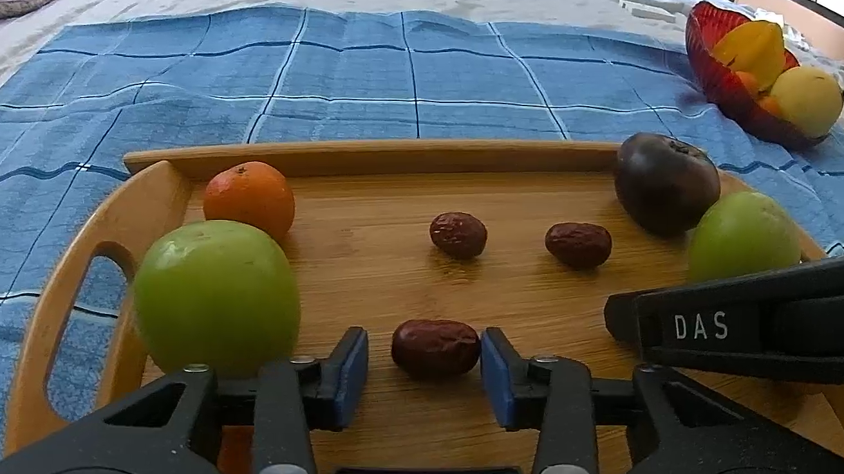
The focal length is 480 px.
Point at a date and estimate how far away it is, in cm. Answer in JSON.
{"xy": [434, 347], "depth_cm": 16.0}
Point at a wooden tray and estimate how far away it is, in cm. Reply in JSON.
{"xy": [365, 157], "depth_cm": 25.9}
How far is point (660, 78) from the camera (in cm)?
46.4
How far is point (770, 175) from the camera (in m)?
0.322
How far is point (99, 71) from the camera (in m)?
0.355
